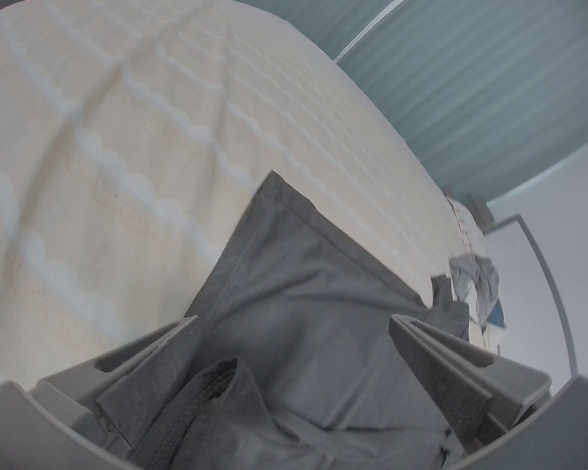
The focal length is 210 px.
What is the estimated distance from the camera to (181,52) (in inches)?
7.40

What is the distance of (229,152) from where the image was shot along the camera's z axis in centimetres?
18.1

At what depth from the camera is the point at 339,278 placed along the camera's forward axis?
0.194 metres

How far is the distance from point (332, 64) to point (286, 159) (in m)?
0.923

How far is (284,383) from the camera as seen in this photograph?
0.124m

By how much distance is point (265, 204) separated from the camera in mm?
171

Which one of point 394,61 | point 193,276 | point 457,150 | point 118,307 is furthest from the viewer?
point 457,150

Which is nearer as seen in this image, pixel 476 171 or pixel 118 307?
pixel 118 307

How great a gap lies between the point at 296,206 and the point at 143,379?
0.170m

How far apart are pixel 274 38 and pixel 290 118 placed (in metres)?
0.449

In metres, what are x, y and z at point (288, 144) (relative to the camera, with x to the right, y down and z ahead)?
(-0.007, -0.116, 0.248)

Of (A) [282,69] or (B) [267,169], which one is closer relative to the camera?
(B) [267,169]

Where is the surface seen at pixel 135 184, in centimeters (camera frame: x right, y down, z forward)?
(-10.9, -3.3, 11.7)

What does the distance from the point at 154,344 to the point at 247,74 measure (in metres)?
0.353

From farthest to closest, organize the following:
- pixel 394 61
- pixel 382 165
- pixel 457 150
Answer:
pixel 457 150 → pixel 394 61 → pixel 382 165

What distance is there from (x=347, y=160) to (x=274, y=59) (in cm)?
28.7

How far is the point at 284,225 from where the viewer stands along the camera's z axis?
0.178 m

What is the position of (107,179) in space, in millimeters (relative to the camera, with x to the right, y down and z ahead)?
(-125, -35, 104)

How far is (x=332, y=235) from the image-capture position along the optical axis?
0.709ft

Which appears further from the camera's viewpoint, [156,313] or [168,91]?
[168,91]

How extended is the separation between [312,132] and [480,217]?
5.708 ft

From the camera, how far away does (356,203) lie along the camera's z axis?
29.8 centimetres

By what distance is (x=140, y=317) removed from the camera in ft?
0.313
